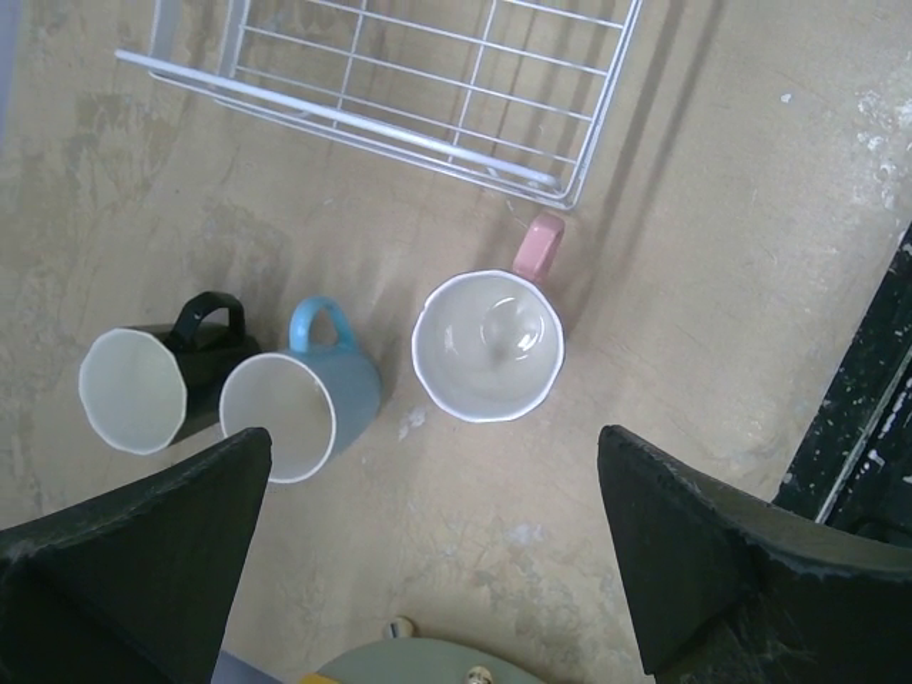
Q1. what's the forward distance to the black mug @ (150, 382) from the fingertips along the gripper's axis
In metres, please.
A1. 0.144 m

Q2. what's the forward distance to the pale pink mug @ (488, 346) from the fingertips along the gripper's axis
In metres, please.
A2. 0.194 m

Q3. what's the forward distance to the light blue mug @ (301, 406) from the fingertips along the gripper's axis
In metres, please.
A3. 0.171 m

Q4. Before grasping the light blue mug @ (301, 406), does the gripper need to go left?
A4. Yes

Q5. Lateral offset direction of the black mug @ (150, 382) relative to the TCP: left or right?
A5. Left

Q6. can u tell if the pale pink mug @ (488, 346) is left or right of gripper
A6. Right

